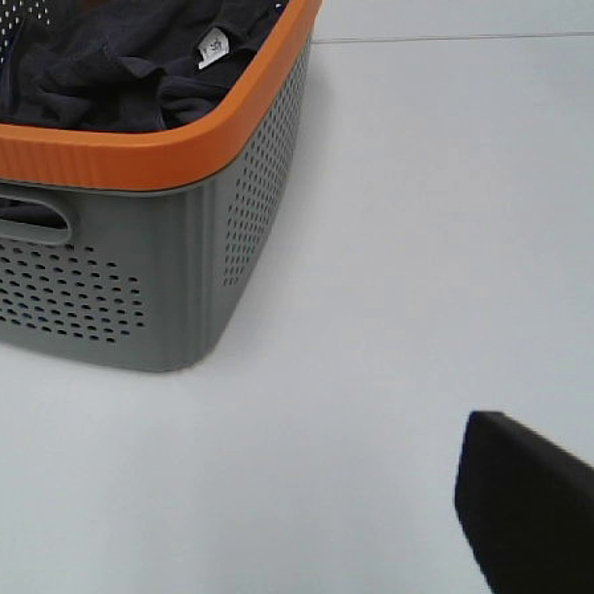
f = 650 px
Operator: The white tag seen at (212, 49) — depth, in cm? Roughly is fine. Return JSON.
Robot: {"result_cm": 50}
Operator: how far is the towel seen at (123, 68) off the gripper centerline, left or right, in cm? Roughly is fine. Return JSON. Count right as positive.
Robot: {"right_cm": -6}
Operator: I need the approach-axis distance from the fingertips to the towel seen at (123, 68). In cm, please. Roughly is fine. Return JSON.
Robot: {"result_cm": 41}
